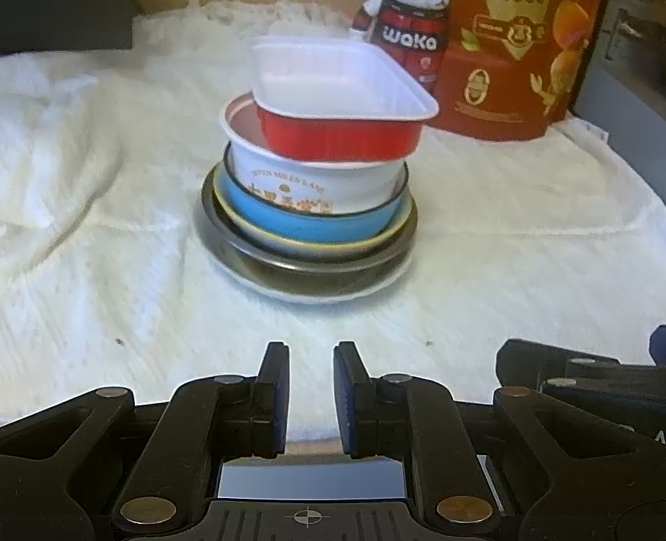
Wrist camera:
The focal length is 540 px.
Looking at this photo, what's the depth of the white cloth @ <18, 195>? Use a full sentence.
The distance between the camera and the white cloth @ <18, 195> comes out to 16.9 inches.
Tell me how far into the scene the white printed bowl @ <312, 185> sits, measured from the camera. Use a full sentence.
The white printed bowl @ <312, 185> lies at roughly 14.0 inches from the camera.
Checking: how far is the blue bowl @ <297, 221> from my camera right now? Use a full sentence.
In camera coordinates, the blue bowl @ <297, 221> has a depth of 14.6 inches.
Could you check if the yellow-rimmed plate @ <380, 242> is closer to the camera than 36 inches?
yep
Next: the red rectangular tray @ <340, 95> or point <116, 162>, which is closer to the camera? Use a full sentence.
Measured from the camera, the closer of the red rectangular tray @ <340, 95> and point <116, 162> is the red rectangular tray @ <340, 95>.
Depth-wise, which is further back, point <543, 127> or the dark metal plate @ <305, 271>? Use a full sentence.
In terms of distance to the camera, between point <543, 127> and the dark metal plate @ <305, 271> the larger belongs to point <543, 127>.
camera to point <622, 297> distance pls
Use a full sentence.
Along the camera's viewing axis, point <622, 297> is 19.4 inches out.
